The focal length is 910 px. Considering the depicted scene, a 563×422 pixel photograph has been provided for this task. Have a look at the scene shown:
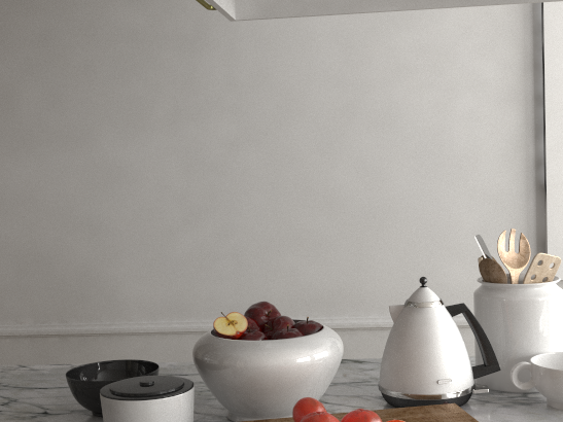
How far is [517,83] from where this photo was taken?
3056 mm

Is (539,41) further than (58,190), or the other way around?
(58,190)

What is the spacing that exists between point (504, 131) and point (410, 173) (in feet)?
1.13

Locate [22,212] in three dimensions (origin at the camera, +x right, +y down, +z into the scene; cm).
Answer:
(-93, 1, 328)

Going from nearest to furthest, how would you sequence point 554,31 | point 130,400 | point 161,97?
point 130,400 → point 554,31 → point 161,97

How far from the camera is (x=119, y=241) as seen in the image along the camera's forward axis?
128 inches

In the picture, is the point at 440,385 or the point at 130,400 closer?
the point at 130,400

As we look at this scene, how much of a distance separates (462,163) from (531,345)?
145 cm

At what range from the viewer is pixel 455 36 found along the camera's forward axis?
3.07m

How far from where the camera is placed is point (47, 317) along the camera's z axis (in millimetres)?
3295

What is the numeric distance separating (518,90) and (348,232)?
740 mm

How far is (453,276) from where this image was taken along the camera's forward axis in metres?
3.12

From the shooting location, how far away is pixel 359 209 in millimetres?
3140

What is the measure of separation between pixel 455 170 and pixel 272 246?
68 cm

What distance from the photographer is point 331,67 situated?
123 inches

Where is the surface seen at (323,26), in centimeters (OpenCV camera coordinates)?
(14, -63, 312)

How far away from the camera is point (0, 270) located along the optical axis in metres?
3.30

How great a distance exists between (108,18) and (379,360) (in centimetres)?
174

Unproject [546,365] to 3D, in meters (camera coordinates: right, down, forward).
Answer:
(0.50, 0.29, 1.70)

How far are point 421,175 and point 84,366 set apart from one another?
1.65 metres

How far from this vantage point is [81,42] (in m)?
3.22

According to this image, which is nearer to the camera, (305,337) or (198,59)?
(305,337)

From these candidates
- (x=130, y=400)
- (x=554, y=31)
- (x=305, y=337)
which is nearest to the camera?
(x=130, y=400)
